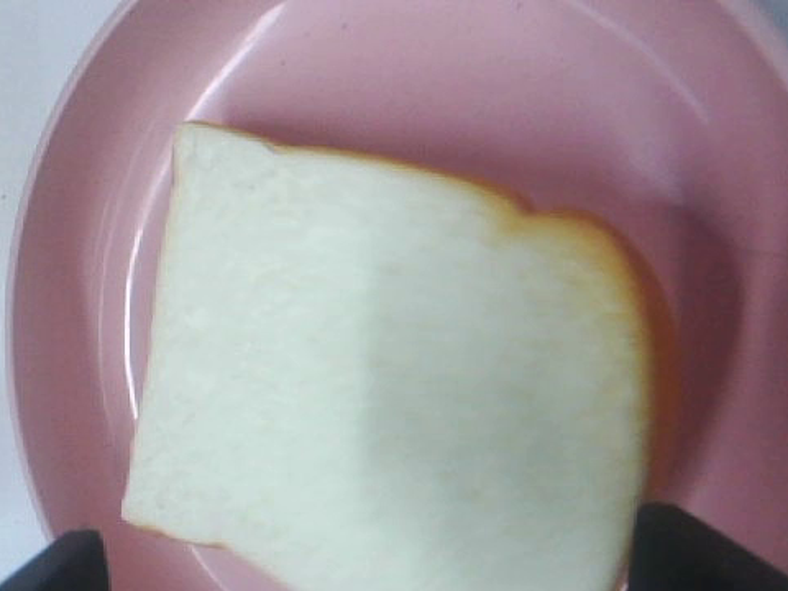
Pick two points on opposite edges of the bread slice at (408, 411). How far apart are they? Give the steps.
Actual size ≈ 11.9 cm
Edges: (149, 361), (647, 458)
Size in the image = √((647 − 149)² + (458 − 361)²) = 507 px
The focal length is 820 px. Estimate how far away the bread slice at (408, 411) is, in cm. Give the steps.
Distance from the camera = focal length × actual size / size in the image = 820 × 11.9 / 507 = 19.2 cm
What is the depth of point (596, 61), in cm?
16.8
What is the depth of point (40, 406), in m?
0.231
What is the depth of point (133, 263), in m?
0.233
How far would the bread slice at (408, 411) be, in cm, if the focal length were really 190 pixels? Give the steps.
Distance from the camera = focal length × actual size / size in the image = 190 × 11.9 / 507 = 4.5 cm
